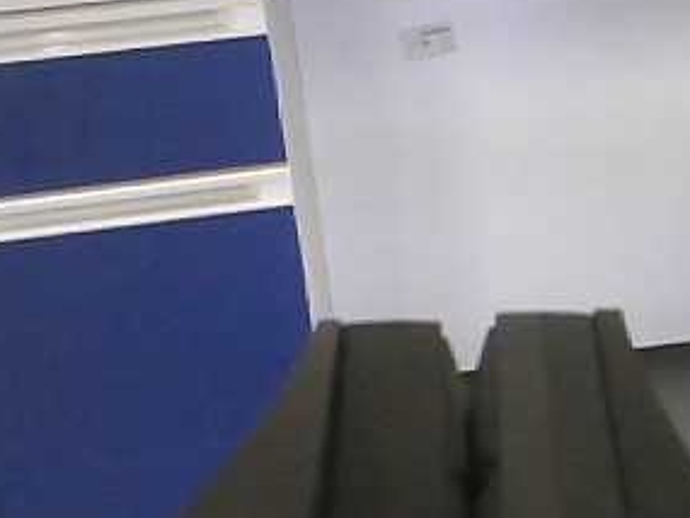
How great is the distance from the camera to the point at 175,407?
1.041 meters

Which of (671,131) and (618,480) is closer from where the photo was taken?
(618,480)

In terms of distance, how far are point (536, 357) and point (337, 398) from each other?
17 mm

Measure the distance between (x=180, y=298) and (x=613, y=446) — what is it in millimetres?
905

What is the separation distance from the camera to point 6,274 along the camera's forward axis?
965mm

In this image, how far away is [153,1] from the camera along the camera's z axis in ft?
2.802

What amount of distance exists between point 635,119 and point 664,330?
0.309 m

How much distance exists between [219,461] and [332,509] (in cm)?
99.8

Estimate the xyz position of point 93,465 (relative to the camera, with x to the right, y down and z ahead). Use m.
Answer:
(-0.209, 0.171, 1.068)

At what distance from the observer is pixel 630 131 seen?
1.349 m

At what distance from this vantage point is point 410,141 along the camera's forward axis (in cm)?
134.4

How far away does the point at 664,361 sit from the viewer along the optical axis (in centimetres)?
147.5

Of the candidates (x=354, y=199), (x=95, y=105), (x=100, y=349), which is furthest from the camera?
(x=354, y=199)

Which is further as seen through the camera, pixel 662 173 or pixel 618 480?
pixel 662 173

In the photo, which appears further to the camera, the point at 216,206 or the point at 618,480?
the point at 216,206

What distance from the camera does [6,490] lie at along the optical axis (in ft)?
3.528

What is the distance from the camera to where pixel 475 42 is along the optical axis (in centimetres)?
127.7

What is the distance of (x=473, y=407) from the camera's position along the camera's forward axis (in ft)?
0.353

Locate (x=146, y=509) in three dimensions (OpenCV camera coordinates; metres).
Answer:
(-0.169, 0.213, 1.097)

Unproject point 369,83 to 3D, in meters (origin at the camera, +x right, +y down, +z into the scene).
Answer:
(0.025, -0.191, 1.302)

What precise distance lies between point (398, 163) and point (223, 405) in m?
0.422

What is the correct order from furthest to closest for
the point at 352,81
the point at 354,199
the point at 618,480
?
1. the point at 354,199
2. the point at 352,81
3. the point at 618,480

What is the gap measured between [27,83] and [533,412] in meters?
0.837
